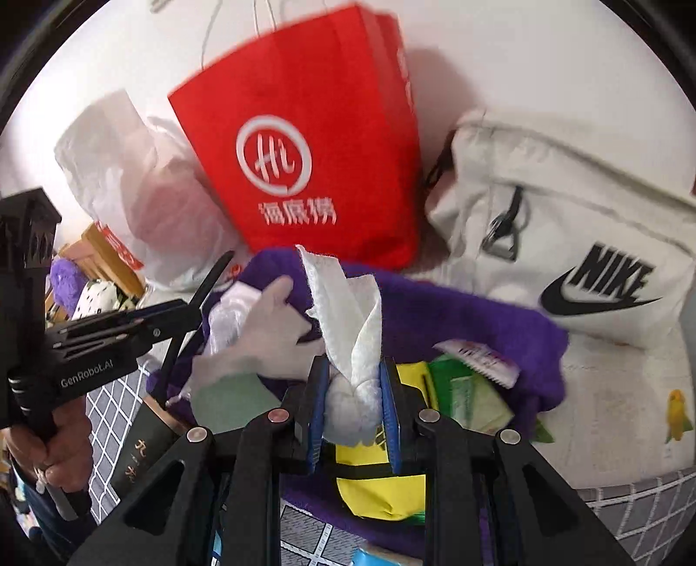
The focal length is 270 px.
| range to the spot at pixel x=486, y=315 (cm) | 21 |
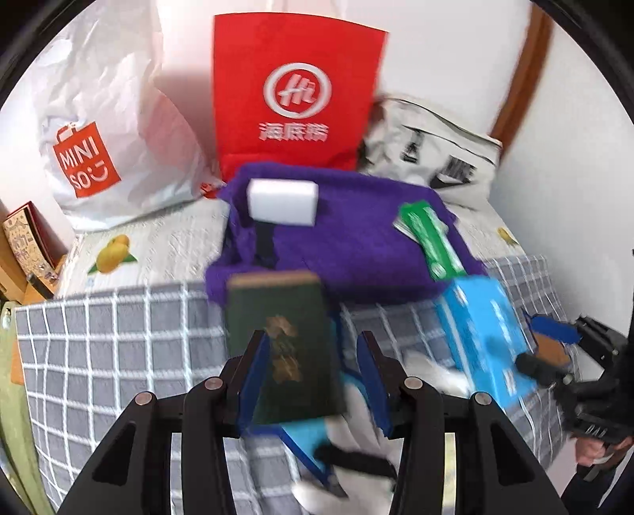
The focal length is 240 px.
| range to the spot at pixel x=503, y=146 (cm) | 48 |
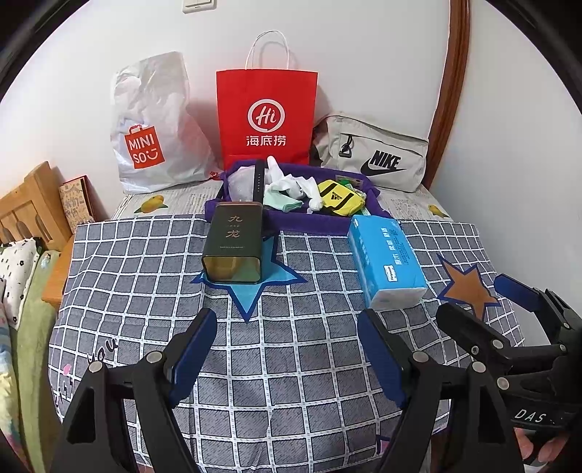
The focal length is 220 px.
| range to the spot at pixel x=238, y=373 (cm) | 23 |
